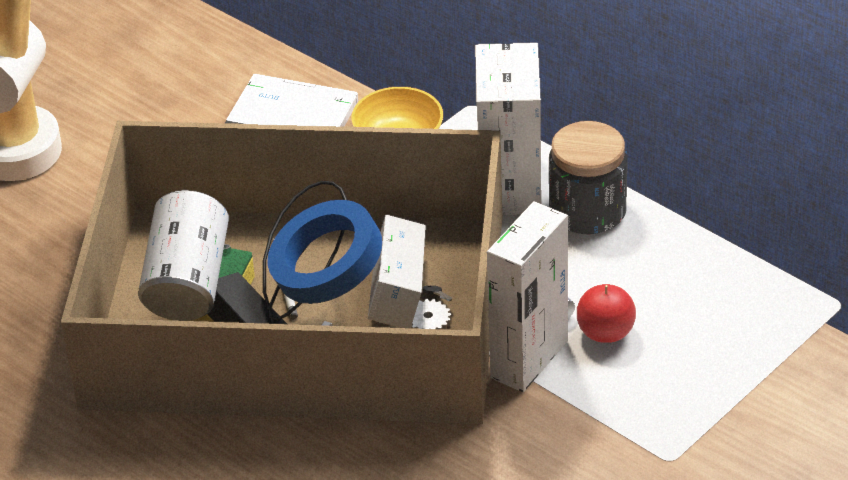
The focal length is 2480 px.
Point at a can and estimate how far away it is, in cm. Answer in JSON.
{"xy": [183, 256], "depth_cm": 238.5}
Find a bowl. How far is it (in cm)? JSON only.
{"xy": [398, 109], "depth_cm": 274.3}
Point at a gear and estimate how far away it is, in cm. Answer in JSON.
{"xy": [431, 315], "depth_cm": 250.6}
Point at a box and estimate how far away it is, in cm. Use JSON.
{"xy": [528, 296], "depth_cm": 235.5}
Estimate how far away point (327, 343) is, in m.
2.346
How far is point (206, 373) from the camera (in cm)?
238.8
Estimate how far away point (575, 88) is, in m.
3.087
